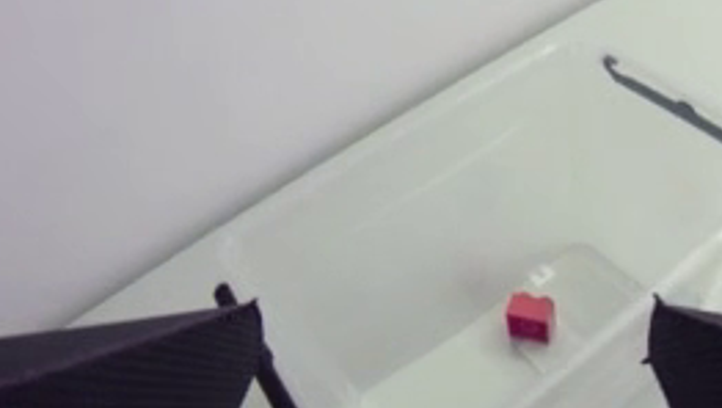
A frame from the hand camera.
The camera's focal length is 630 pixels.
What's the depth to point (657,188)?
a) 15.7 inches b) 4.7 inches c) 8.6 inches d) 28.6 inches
a
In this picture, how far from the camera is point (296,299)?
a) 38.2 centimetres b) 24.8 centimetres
a
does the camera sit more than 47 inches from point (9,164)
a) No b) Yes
a
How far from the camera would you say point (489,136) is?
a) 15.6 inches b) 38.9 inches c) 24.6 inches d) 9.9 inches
a
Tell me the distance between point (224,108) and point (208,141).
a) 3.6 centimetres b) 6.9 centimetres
a
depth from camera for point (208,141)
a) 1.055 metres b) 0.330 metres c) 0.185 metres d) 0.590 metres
d
